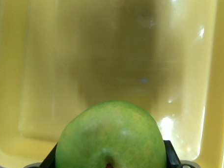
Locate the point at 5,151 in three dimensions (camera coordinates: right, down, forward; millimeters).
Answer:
(-114, 73, 215)

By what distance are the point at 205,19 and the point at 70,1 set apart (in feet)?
0.500

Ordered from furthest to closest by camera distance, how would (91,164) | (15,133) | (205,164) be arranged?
1. (15,133)
2. (205,164)
3. (91,164)

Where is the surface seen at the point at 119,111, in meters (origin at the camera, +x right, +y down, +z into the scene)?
(0.005, 0.017, 0.121)

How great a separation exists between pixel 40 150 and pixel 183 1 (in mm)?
227

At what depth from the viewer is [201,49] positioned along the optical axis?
194 mm

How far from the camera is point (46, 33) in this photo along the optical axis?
0.741ft

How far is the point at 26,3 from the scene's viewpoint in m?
0.226

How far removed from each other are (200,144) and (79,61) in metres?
0.161

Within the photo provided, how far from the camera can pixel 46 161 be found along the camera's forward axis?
127mm

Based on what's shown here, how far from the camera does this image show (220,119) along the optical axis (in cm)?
18.1

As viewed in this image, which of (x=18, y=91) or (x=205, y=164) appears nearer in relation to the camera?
(x=205, y=164)

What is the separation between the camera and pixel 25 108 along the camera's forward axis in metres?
0.236

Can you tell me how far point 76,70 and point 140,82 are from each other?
76 millimetres

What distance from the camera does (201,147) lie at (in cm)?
19.9

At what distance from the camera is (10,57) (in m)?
0.219

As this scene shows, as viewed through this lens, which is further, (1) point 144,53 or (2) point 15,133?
(2) point 15,133
